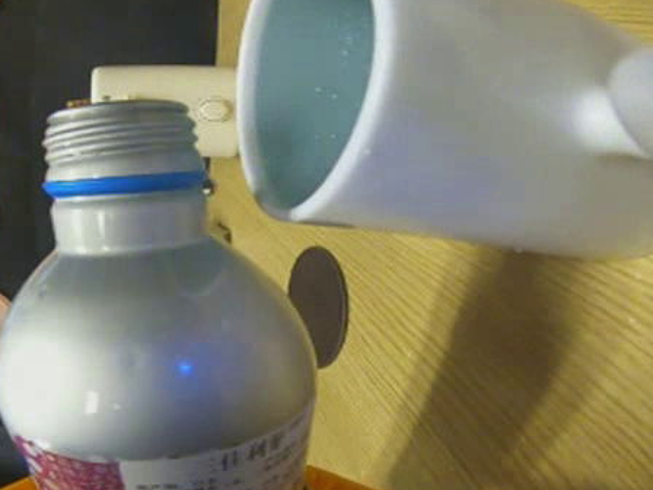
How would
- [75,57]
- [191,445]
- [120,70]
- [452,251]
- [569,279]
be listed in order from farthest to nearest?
[75,57] → [120,70] → [452,251] → [569,279] → [191,445]

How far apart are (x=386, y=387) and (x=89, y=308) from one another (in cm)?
19.6

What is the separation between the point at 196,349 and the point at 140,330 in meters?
0.010

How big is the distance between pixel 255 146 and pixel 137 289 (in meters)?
0.054

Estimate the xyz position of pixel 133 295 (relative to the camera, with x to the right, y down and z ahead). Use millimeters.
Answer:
(-32, 9, 75)

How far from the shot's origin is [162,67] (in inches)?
16.99

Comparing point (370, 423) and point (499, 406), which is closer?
point (499, 406)

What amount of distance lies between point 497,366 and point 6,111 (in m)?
0.767

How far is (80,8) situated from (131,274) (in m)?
0.743

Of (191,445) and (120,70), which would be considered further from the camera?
(120,70)

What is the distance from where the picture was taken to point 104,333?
0.071 metres

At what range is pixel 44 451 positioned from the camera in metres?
0.068

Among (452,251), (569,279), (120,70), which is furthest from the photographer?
(120,70)

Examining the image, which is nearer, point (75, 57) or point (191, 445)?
point (191, 445)

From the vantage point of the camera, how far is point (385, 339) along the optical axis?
0.244 m

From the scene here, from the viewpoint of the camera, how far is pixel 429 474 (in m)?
0.189

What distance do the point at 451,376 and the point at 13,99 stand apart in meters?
0.746

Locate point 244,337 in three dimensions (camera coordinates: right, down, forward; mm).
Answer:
(-14, 19, 82)

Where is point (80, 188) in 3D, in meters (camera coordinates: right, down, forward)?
(-0.042, -0.013, 0.076)

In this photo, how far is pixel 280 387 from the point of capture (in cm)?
8.5

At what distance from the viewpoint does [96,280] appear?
2.97 inches

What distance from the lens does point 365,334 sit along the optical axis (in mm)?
266

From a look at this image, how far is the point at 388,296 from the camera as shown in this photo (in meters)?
0.243
